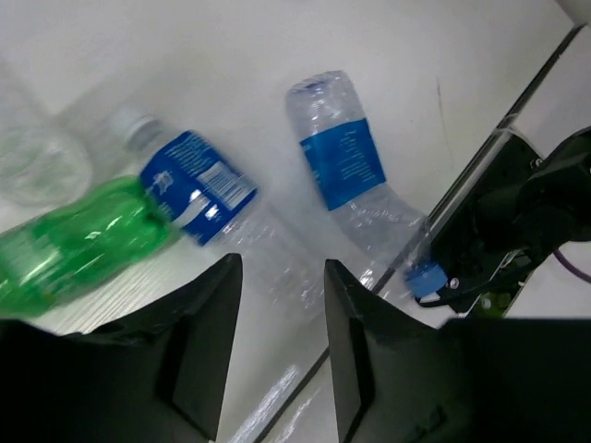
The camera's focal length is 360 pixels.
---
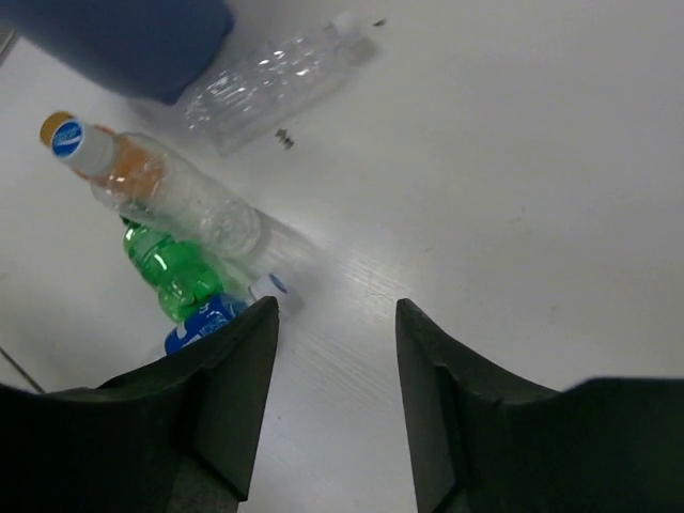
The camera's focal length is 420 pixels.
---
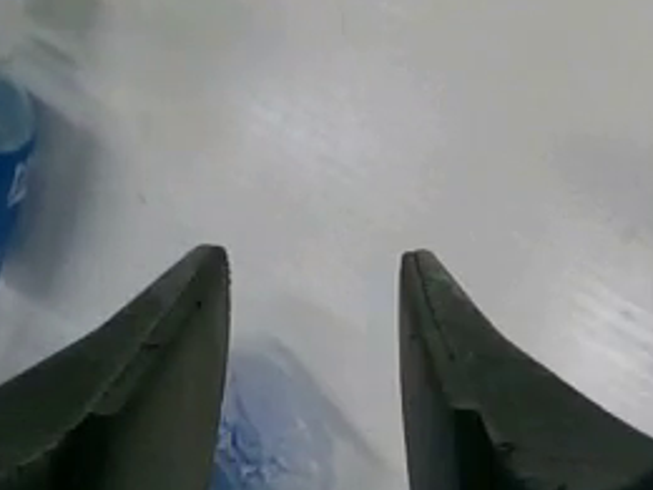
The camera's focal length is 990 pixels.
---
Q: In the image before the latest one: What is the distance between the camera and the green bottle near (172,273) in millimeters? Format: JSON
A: {"result_mm": 401}
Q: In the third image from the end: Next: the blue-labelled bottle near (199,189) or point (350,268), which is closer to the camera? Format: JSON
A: {"result": "blue-labelled bottle near (199,189)"}
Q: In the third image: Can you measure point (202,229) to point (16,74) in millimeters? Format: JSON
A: {"result_mm": 82}
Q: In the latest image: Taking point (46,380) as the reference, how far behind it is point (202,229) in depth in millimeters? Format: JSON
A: {"result_mm": 226}
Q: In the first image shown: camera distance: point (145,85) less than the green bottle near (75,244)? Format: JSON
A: {"result": false}
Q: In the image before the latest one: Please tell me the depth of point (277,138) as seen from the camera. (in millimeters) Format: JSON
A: {"result_mm": 470}
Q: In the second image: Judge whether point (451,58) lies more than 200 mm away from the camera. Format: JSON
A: {"result": true}
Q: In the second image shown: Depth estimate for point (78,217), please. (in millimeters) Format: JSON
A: {"result_mm": 529}
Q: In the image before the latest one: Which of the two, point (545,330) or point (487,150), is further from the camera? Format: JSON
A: {"result": "point (487,150)"}
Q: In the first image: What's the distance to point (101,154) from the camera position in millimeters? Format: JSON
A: {"result_mm": 294}
